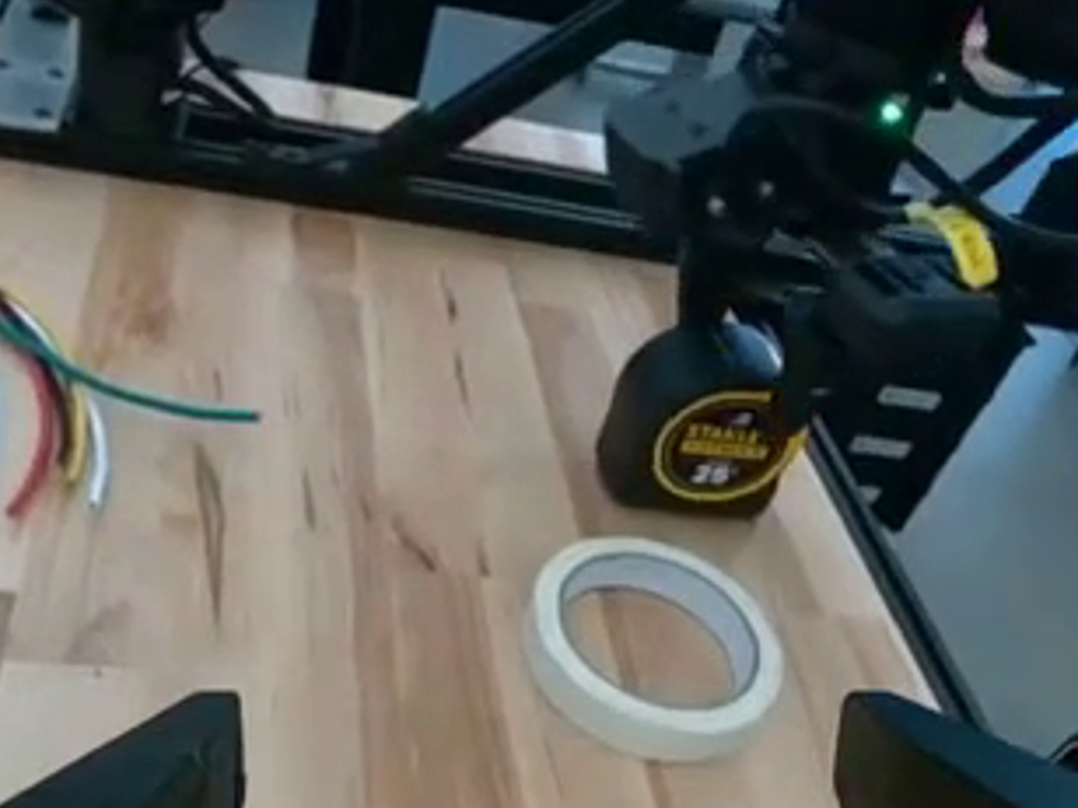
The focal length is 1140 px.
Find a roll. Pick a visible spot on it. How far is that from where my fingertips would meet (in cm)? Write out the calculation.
Where the fingertips would meet: pixel (562, 744), depth ≈ 11.0 cm
Roll: pixel (670, 732), depth ≈ 39.9 cm
Ahead = object depth − fingertip depth = 39.9 − 11.0 = 28.9 cm
Right of the fingertips ≈ 6.5 cm
Down from the fingertips ≈ 4.7 cm
Total distance = √(ahead² + right² + down²) = √(28.9² + 6.5² + 4.7²) = 30.0 cm
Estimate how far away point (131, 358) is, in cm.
50.7
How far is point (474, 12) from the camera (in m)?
1.134
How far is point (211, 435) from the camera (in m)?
0.481
